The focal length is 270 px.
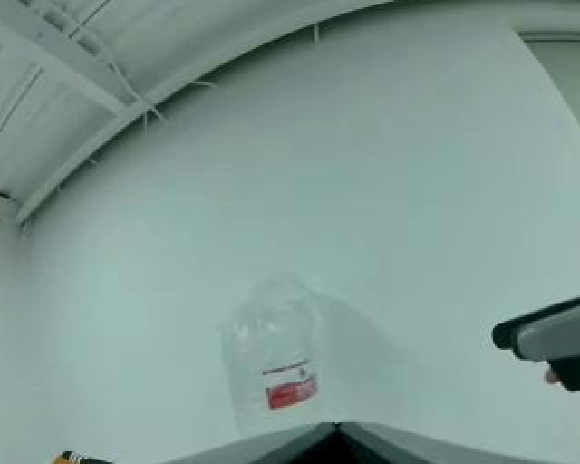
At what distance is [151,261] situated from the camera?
131.6 cm

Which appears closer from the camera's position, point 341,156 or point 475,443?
point 475,443

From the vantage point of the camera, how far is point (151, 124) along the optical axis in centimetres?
162.5

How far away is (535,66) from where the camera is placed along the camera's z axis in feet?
2.802

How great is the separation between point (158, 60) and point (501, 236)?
6.228 ft

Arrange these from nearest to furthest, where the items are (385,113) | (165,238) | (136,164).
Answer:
1. (385,113)
2. (165,238)
3. (136,164)

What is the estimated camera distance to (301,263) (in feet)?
3.257

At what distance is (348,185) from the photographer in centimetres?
100.5

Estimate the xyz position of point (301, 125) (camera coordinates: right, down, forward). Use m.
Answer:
(0.045, -0.456, 1.164)

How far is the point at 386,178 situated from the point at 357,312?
493 mm

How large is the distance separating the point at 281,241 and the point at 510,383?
94.4 centimetres

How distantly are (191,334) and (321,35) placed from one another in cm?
157.4

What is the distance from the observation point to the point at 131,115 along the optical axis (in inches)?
59.33

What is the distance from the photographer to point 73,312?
1.535 meters

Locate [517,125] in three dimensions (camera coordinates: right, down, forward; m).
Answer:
(0.837, -0.441, 0.825)

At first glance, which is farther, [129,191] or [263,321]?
[129,191]

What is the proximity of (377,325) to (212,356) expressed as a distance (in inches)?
26.78

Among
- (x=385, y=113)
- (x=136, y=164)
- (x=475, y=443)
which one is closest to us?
(x=475, y=443)

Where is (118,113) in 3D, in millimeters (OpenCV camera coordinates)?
(-1004, -719, 1481)

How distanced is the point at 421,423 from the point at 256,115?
56.40 inches

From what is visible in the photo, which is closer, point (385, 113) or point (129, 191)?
point (385, 113)

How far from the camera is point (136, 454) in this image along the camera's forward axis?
108.2 centimetres

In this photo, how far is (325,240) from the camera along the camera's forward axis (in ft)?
3.219
